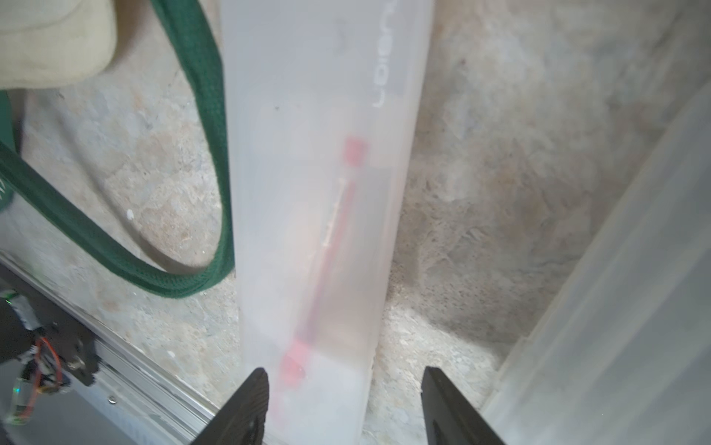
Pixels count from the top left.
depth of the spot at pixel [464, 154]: 90mm
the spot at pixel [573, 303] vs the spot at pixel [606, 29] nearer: the spot at pixel [606, 29]
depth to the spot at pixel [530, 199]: 87mm
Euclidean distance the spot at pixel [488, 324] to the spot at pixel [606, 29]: 96mm
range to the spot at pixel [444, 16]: 82mm
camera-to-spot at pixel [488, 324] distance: 104mm
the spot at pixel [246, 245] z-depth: 123mm
